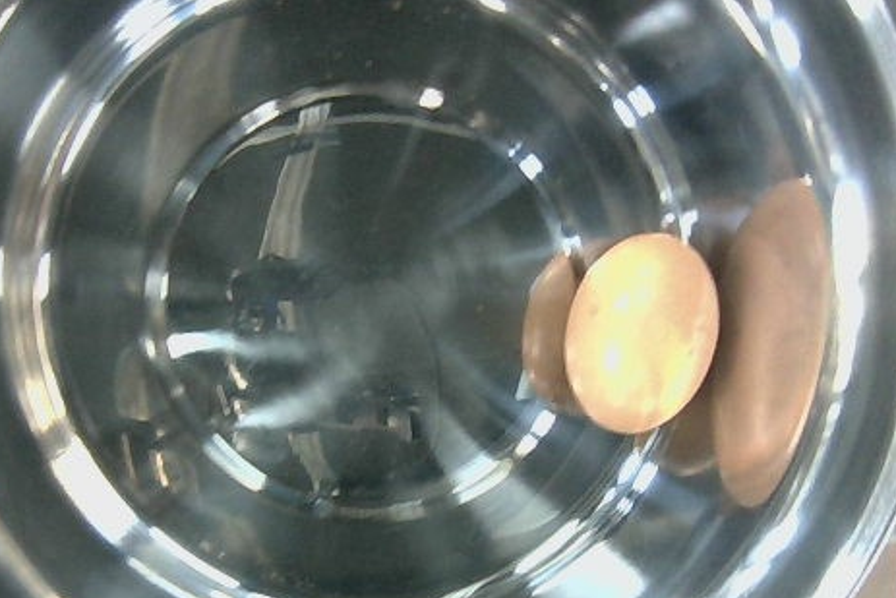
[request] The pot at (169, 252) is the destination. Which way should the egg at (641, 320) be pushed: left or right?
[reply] Left
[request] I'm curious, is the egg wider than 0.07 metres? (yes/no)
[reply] No
